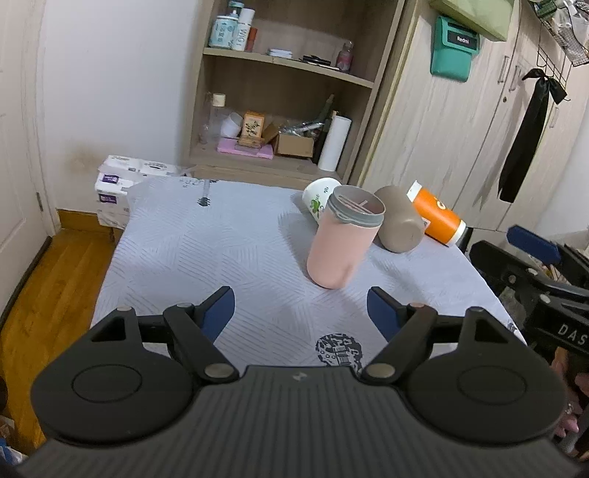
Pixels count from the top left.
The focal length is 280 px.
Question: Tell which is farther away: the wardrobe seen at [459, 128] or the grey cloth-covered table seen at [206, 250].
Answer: The wardrobe

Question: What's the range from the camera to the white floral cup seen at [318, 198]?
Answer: About 16.3 inches

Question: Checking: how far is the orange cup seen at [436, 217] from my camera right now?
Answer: About 18.9 inches

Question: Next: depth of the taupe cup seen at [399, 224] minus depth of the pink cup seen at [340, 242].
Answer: About 4.6 inches

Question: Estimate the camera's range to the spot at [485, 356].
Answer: About 2.2 inches

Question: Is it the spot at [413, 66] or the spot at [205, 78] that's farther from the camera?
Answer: The spot at [205, 78]

